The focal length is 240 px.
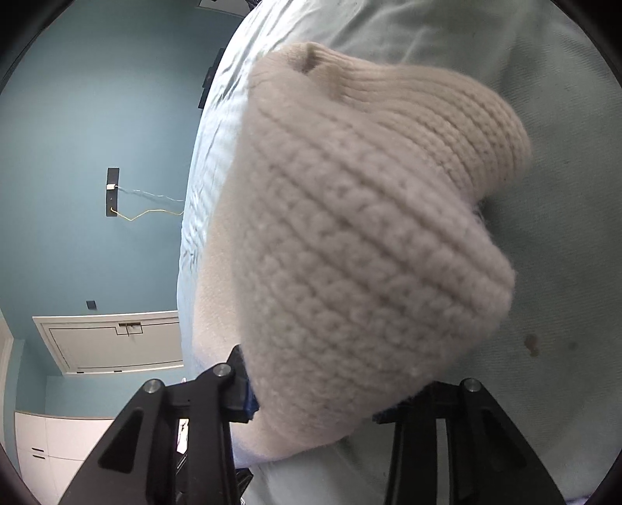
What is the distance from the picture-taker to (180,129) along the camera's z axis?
1.257 m

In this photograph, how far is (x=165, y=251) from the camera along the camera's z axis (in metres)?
1.563

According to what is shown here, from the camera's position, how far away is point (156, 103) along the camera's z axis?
3.501 feet

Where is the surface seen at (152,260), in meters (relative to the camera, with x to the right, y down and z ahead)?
(-1.230, -0.078, 1.527)

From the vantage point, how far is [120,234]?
1305mm

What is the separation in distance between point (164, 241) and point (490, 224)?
1885mm

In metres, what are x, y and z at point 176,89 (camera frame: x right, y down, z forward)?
(-0.957, -1.249, 1.093)

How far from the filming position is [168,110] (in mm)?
1140

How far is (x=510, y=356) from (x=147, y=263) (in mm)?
1982

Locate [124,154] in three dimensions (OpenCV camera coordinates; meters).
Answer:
(-1.295, -0.793, 1.098)

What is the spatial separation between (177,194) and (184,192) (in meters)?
0.055

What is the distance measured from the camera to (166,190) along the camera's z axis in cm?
140.2

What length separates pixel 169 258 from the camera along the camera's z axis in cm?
160.3

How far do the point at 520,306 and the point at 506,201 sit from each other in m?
0.060

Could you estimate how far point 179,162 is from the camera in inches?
53.73

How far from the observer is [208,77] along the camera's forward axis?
3.544 feet

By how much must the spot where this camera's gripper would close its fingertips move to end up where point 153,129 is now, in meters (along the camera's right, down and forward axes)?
(-1.101, -0.999, 1.019)

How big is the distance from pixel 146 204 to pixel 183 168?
0.369m

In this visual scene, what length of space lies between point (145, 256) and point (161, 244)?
160mm
